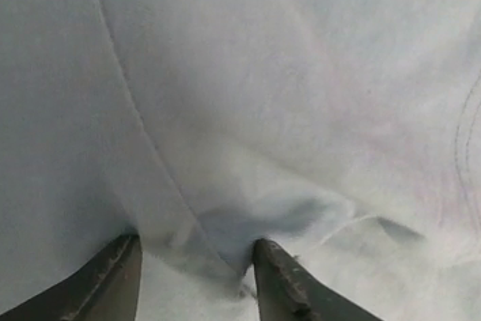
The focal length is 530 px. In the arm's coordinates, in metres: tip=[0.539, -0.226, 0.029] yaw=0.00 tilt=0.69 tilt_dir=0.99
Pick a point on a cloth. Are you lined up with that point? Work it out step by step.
Cloth: pixel (40, 53)
Spot straight below the gripper: (188, 244)
Offset right in the image ≈ -0.037 m
Offset up in the image ≈ 0.054 m
Image right, in the arm's axes = (cos(yaw), sin(yaw)) = (cos(0.00), sin(0.00)) = (1.000, 0.000)
Image up, in the arm's axes = (-sin(yaw), cos(yaw)) = (0.000, 1.000)
Move = offset right · image right + offset up · image up = -0.037 · (1.000, 0.000) + 0.054 · (0.000, 1.000) = (-0.037, 0.054) m
Target = tip + move = (0.539, -0.226) + (-0.037, 0.054) = (0.502, -0.172) m
Length of the move = √((-0.037)² + 0.054²) = 0.065 m
Lined up (within 0.02 m)? 0.065 ≥ 0.02, so no
